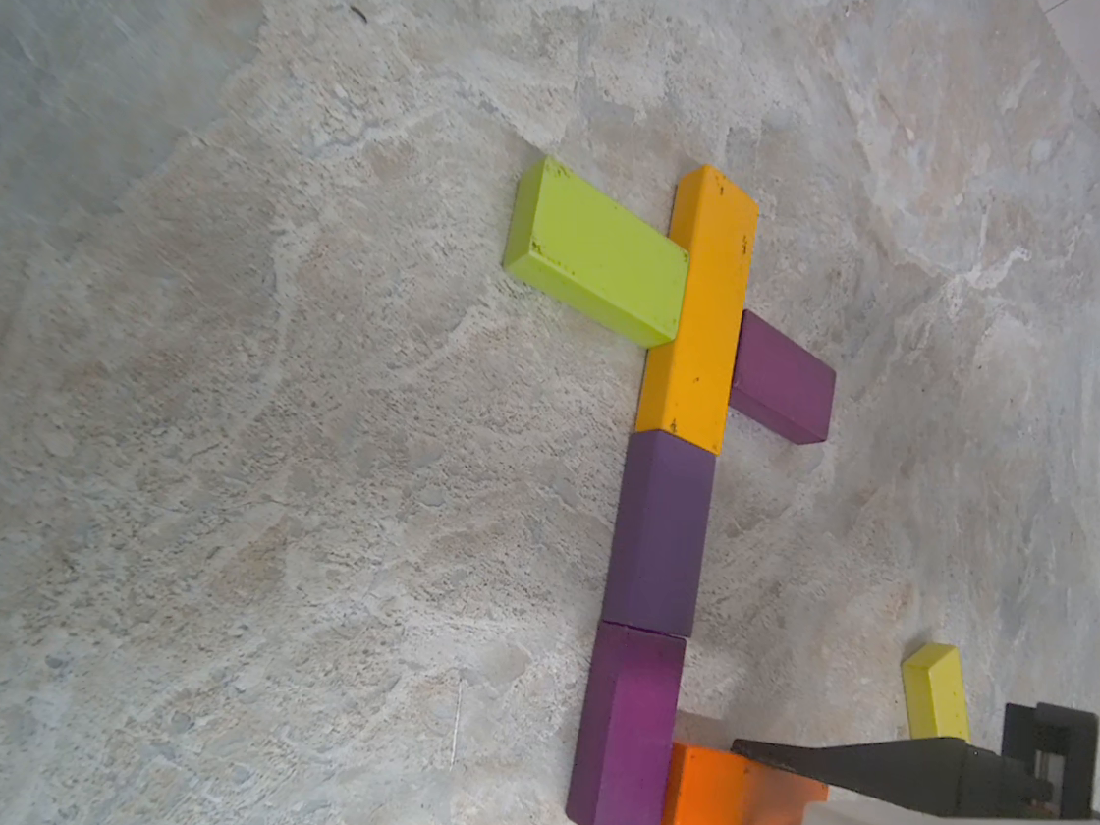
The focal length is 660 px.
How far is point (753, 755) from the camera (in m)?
0.238
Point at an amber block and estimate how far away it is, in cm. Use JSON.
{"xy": [699, 311], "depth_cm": 22.3}
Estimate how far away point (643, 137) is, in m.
0.228
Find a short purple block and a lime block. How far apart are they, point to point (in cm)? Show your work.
Short purple block: pixel (782, 377), depth ≈ 24.7 cm
Lime block: pixel (596, 254), depth ≈ 19.7 cm
Offset across the image ≈ 7.7 cm
Depth offset = 24.7 − 19.7 = 5.0 cm
Total distance = √(offset across the image² + depth offset²) = √(7.7² + 5.0²) = 9.2 cm
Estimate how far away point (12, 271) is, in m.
0.130
